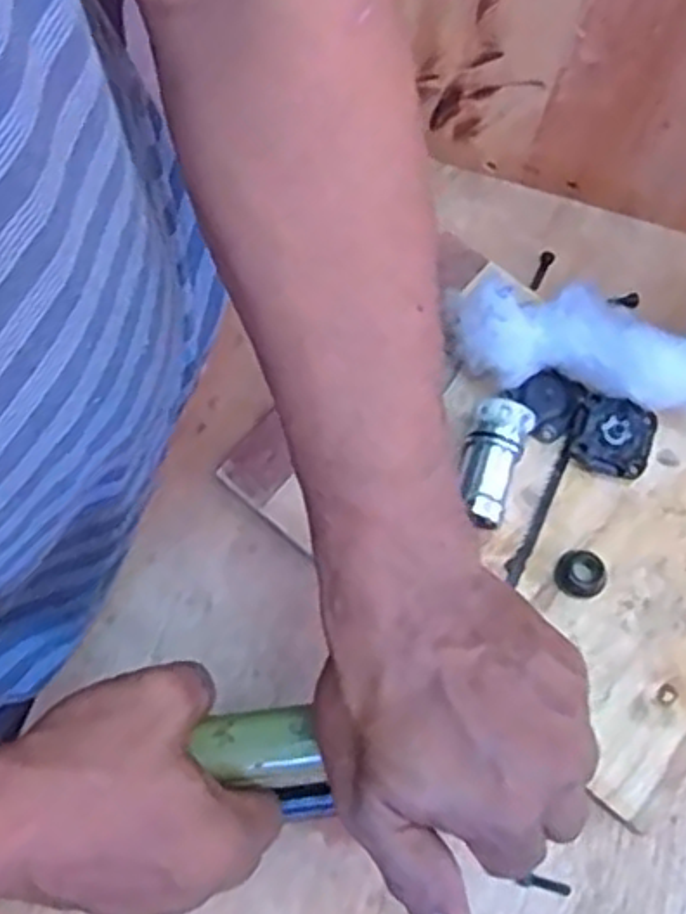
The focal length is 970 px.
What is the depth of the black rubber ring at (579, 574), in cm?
51.6
